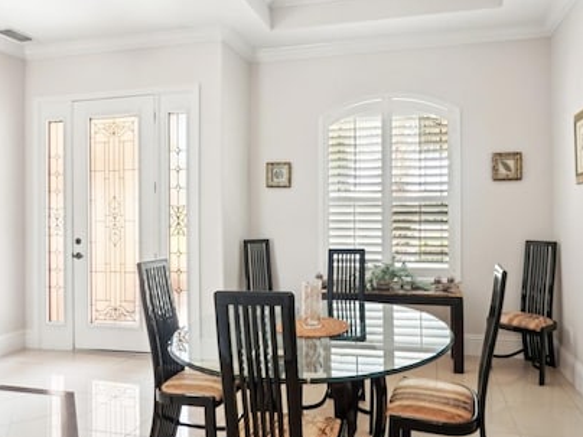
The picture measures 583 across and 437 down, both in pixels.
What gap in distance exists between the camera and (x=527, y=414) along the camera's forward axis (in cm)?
291

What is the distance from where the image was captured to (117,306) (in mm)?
4743

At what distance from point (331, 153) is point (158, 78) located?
1.81m

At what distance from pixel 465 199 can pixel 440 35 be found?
1.58m

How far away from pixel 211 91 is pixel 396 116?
70.0 inches

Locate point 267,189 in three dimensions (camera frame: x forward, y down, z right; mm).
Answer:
(4879, -298, -233)

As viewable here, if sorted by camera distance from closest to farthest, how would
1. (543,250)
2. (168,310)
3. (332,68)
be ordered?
(168,310) → (543,250) → (332,68)

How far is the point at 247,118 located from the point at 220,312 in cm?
361

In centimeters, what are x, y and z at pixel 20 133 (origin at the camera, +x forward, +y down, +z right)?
(503, -86, -275)

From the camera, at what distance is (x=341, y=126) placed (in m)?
4.68

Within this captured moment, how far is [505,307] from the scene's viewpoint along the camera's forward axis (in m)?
4.20

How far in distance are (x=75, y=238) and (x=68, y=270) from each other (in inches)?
13.1

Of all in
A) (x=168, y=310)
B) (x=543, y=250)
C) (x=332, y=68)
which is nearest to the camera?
(x=168, y=310)

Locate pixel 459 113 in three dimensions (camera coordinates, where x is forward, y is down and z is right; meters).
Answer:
(4.32, -1.01, 1.62)

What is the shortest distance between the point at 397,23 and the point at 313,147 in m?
1.40

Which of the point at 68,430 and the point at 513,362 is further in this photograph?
the point at 513,362

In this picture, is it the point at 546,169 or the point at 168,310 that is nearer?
the point at 168,310

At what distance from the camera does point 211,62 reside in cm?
441

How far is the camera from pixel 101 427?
9.88ft

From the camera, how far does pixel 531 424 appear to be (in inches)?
109

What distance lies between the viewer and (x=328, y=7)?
4.18m

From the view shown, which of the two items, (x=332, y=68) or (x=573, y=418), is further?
(x=332, y=68)

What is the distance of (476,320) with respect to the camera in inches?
167
